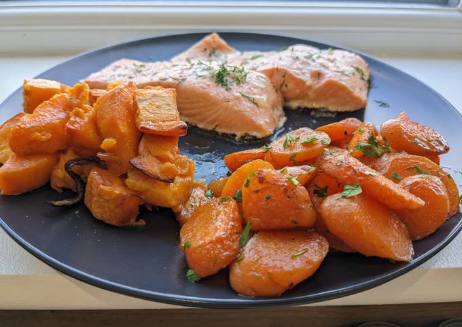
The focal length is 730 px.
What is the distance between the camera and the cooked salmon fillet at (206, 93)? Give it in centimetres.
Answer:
47.3 cm
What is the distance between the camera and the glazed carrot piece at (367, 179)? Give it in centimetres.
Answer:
36.1 cm
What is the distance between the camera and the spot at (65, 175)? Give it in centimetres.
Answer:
40.6 cm
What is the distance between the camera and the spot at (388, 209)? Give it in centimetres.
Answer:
36.5 cm
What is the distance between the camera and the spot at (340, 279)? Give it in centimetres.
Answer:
35.8 cm
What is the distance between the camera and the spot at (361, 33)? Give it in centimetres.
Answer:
58.9 cm
